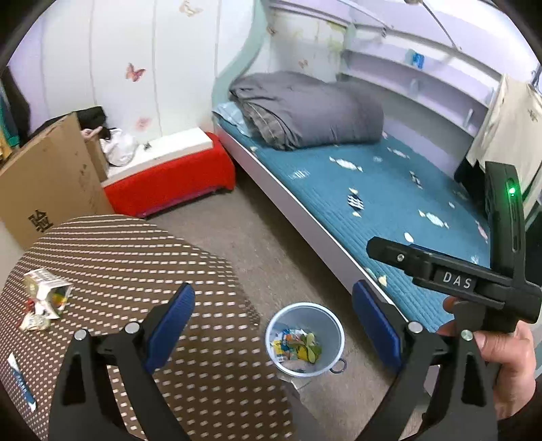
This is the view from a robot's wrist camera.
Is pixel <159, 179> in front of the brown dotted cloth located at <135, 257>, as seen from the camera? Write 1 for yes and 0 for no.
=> 0
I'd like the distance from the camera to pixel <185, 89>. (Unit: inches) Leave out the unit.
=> 40
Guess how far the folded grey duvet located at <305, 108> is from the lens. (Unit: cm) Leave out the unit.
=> 88
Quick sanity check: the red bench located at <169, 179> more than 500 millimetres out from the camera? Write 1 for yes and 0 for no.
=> 1
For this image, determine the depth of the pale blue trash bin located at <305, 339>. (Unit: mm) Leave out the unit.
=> 743
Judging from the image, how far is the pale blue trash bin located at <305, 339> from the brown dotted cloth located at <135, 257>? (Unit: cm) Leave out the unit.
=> 73
